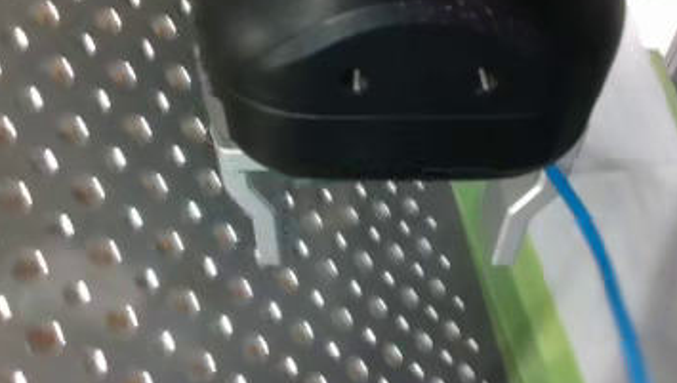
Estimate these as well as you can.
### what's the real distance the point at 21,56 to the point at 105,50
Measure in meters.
~0.026 meters

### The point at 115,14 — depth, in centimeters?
Approximately 19.9 centimeters.

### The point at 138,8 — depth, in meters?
0.206 meters, roughly.

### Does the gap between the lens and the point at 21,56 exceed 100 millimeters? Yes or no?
yes

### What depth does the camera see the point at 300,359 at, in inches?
Approximately 7.7 inches.

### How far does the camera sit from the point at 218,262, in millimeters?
189 millimeters or so.

